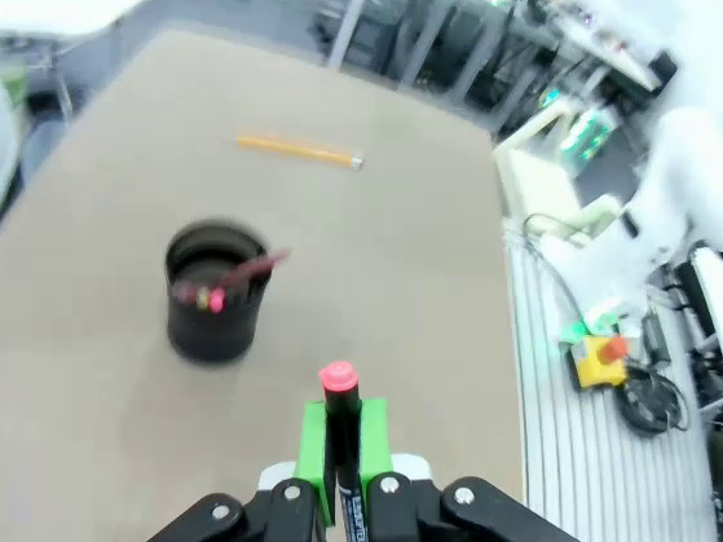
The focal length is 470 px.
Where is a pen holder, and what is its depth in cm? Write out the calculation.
Position in the image: (207, 247)
Edges: (218, 220), (218, 361)
Apparent span = 361 − 220 = 141 px
True span ≈ 12.2 cm
Distance from the camera = focal length × true span / apparent span = 470 × 12.2 / 141 = 40.7 cm
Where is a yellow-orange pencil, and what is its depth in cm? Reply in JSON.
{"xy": [351, 161], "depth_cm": 61.0}
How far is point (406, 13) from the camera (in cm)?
241.2
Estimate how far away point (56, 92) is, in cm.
176.1
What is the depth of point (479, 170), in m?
0.701
